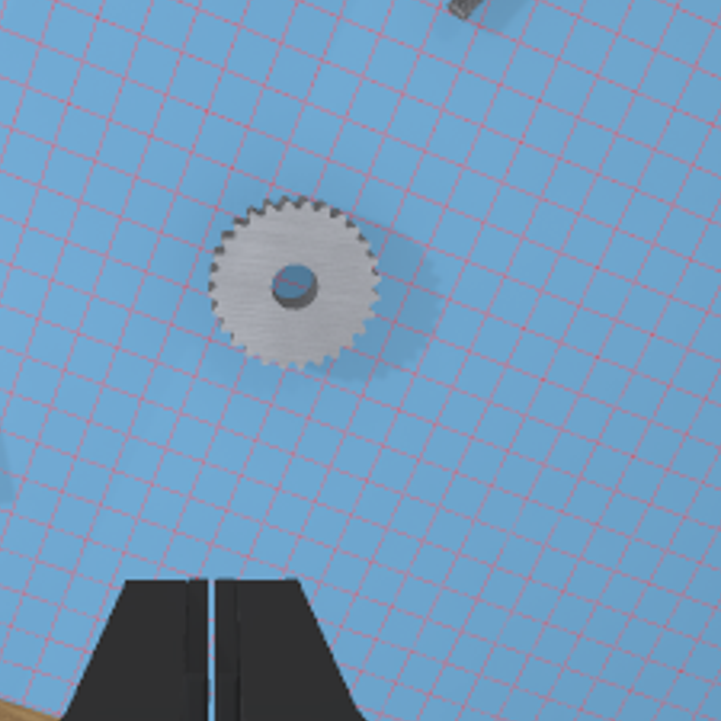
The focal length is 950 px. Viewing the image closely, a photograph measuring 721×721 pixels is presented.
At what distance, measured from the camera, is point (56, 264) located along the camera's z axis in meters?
0.295

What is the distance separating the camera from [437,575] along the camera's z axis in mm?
347

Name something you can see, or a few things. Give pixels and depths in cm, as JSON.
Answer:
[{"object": "gear", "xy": [309, 312], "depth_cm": 29.5}]

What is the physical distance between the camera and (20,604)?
1.070 feet

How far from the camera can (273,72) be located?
289 mm

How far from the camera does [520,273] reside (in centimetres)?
32.0
